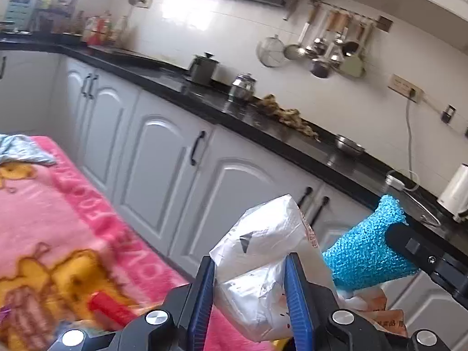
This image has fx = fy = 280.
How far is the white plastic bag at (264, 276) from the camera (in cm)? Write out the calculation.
Real size ≈ 5.3 cm
Opposite edges: (223, 312), (314, 235)
Apparent size = sqrt((314 - 223)^2 + (312 - 235)^2) = 119 px
Depth = focal length * real size / apparent size = 280 * 5.3 / 119 = 12.5 cm
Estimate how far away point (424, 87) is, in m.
1.02
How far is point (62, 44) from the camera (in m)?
1.34
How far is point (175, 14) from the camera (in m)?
1.50
